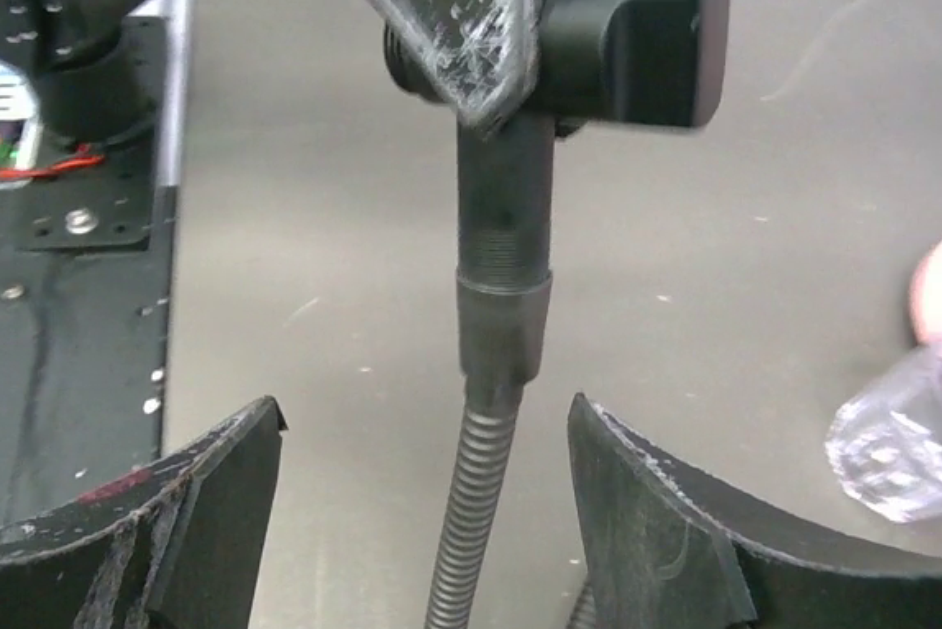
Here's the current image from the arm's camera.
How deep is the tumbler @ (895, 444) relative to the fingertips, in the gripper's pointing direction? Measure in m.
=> 0.073 m
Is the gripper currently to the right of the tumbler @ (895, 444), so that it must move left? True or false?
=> false
